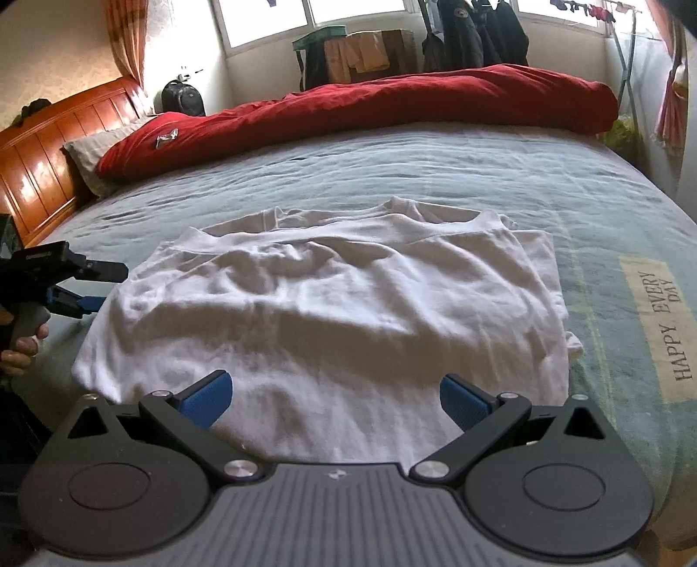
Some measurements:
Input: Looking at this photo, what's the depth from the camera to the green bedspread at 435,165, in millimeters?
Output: 434 millimeters.
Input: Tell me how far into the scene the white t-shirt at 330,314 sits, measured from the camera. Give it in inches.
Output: 8.4 inches.
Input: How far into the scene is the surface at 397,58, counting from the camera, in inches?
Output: 56.7 inches.
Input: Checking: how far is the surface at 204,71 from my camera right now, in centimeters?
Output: 187.0 centimeters.
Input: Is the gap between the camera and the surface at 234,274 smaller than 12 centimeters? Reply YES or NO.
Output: NO.
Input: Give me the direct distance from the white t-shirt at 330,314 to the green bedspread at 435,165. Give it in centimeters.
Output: 33.4 centimeters.
